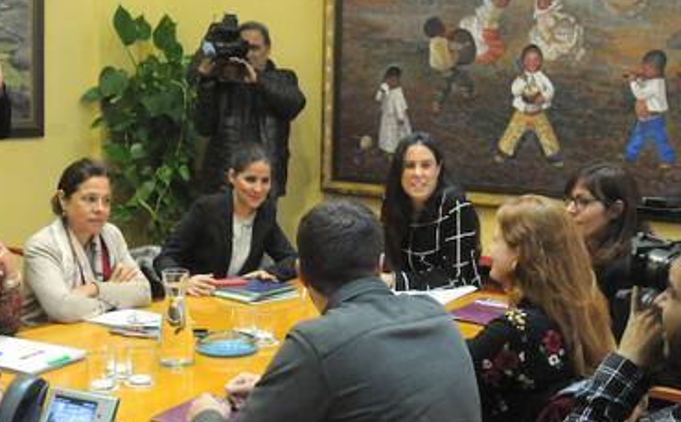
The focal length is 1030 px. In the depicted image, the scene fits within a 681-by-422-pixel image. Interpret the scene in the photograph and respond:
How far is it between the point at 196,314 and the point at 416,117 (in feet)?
8.73

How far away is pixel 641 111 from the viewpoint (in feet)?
16.6

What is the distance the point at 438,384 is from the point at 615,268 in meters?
1.60

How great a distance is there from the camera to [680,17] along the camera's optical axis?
16.2 feet

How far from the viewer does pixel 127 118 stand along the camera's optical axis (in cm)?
559

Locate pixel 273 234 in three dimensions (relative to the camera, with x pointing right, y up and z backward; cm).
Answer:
(-28, -10, -431)

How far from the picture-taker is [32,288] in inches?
127

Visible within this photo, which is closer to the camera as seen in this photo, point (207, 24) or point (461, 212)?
point (461, 212)

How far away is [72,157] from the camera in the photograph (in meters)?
5.63

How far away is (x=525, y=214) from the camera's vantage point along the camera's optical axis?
262 cm

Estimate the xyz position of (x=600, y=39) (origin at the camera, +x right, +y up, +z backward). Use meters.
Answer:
(1.27, 0.83, -5.11)

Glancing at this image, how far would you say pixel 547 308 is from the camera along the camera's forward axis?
255 cm

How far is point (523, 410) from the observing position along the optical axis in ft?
8.34

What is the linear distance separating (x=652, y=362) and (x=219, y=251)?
2.67 metres

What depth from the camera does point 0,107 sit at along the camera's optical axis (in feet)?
13.3

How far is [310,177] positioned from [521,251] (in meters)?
3.58

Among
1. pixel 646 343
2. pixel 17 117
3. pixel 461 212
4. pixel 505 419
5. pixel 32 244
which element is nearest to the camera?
pixel 646 343

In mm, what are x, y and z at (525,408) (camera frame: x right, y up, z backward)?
(456, -486, -2541)

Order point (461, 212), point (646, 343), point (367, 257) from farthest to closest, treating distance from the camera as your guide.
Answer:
point (461, 212) → point (367, 257) → point (646, 343)

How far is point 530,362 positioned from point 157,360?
0.96 meters

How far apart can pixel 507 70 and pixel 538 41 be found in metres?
0.22

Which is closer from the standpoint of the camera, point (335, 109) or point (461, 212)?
point (461, 212)
